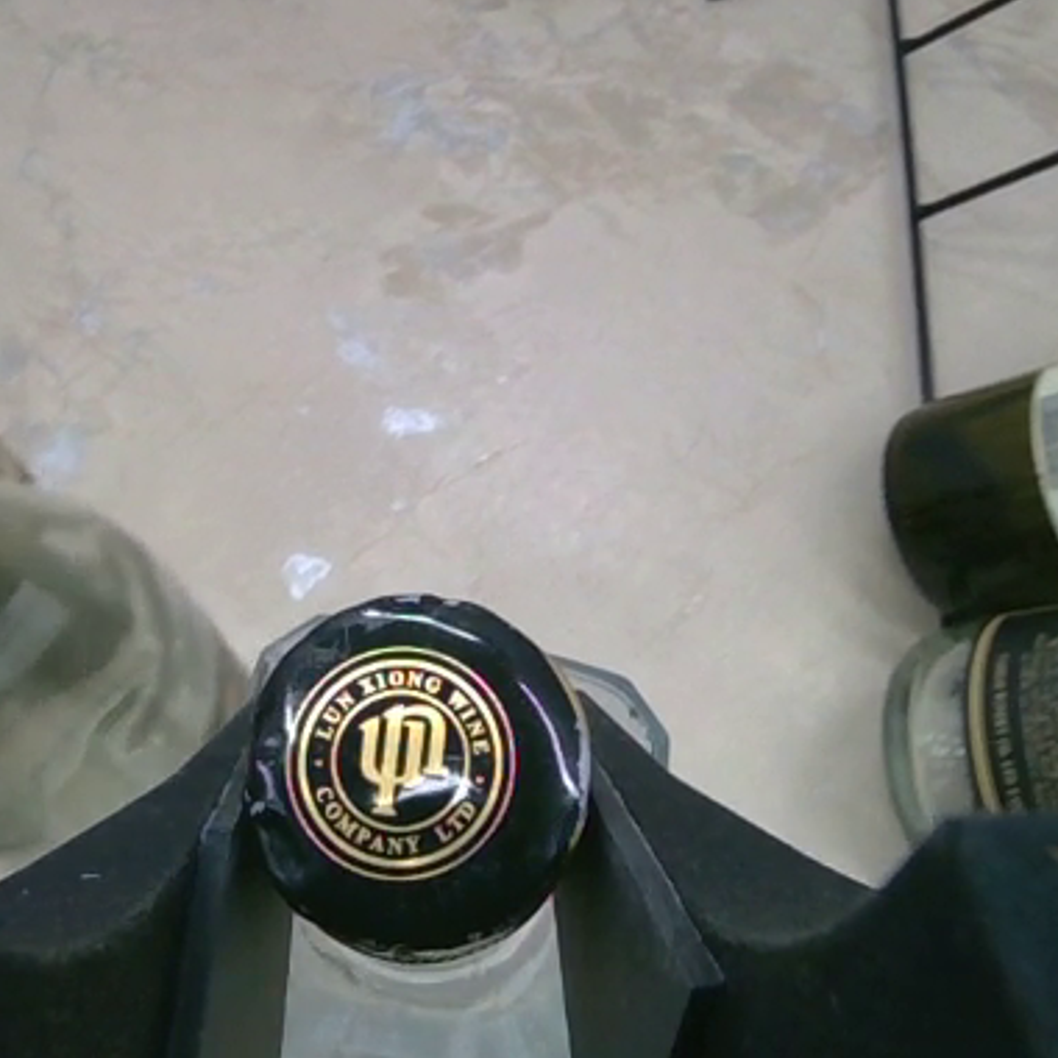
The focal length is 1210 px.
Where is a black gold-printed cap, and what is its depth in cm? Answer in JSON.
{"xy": [416, 755], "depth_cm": 9.7}
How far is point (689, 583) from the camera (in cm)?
42.4
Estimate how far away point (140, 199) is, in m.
0.518
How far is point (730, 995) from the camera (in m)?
0.062
